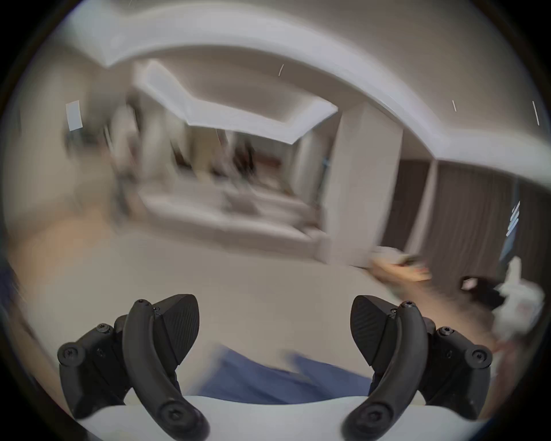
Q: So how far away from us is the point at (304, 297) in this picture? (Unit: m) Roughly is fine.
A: 0.8
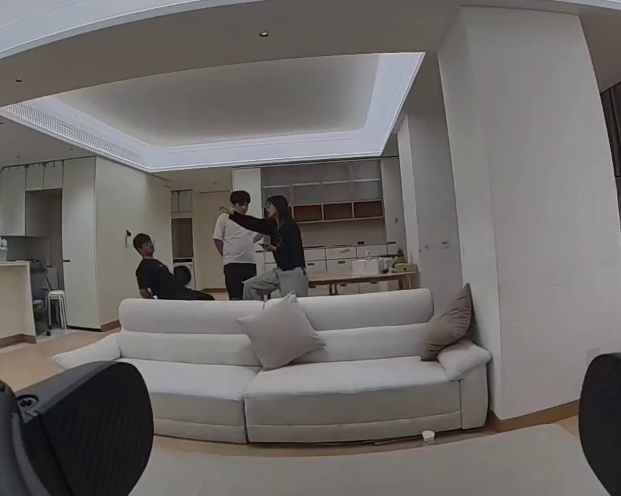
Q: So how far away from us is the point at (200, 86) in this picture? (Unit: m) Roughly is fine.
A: 3.5
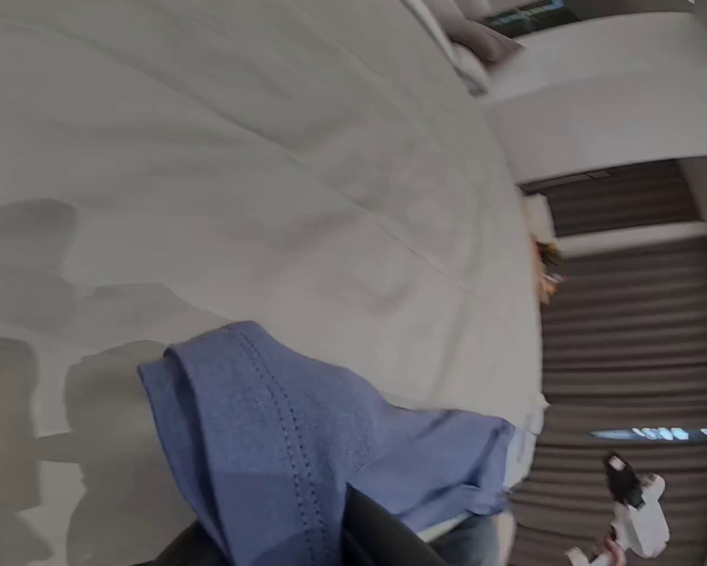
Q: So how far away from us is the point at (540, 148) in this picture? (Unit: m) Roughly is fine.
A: 1.9
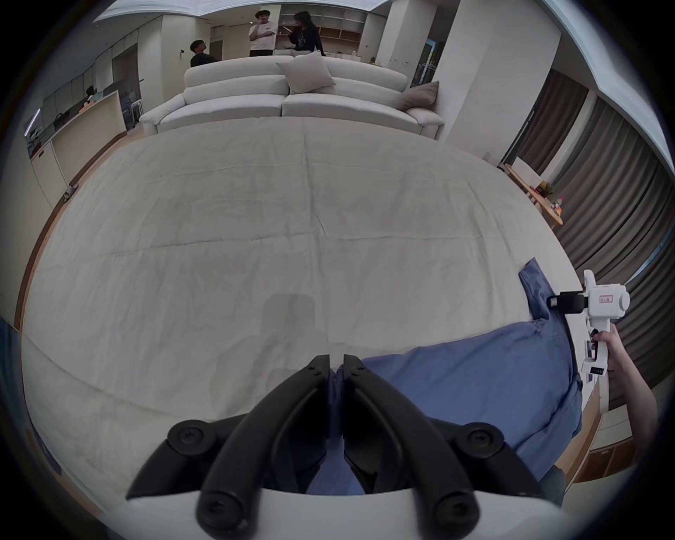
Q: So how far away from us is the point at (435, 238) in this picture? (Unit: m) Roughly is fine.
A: 0.3
